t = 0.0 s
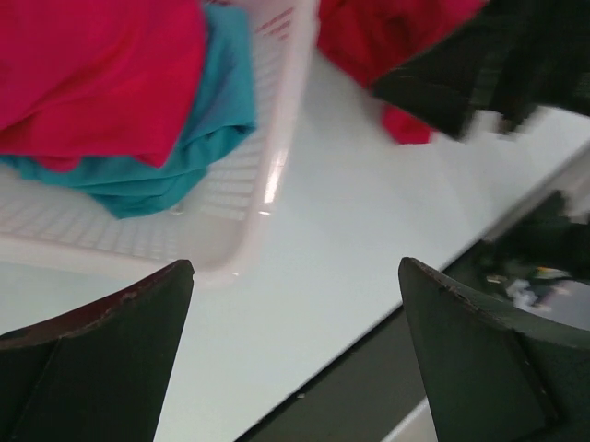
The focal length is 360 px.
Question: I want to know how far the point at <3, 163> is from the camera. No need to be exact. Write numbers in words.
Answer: eleven inches

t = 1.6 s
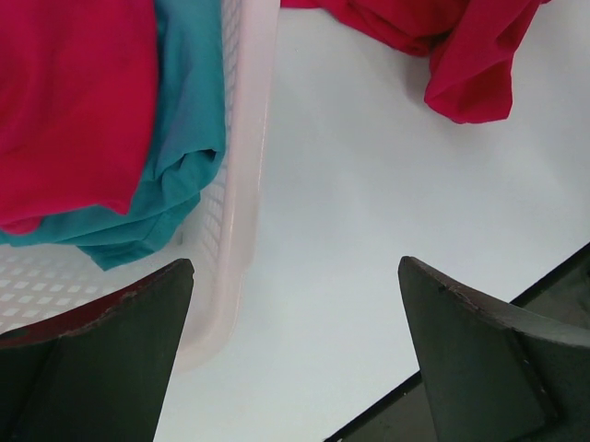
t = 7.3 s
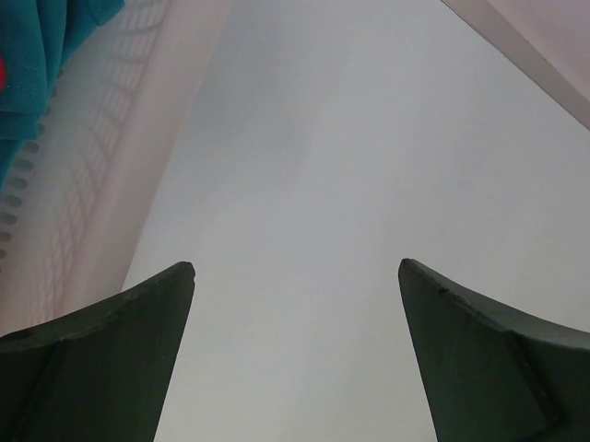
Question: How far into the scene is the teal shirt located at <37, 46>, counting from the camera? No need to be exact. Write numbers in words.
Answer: six inches

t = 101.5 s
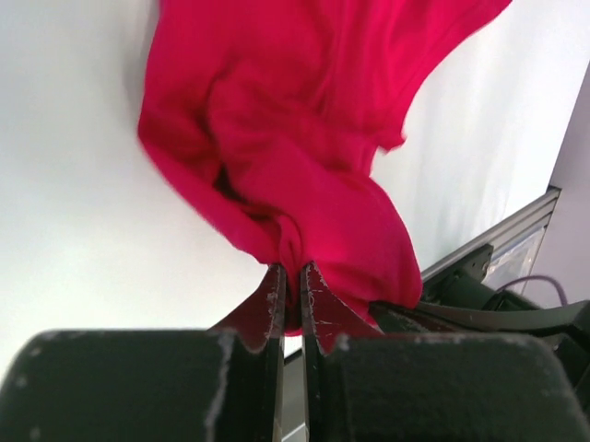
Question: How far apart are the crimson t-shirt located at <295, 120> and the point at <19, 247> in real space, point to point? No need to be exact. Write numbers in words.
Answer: seven inches

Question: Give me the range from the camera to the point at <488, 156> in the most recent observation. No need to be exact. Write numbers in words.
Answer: seventeen inches

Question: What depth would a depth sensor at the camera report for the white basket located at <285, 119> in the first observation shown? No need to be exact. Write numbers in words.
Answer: ten inches

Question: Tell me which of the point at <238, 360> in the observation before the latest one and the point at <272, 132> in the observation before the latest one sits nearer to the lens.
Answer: the point at <272, 132> in the observation before the latest one

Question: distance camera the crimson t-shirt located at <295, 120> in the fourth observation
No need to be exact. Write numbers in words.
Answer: ten inches

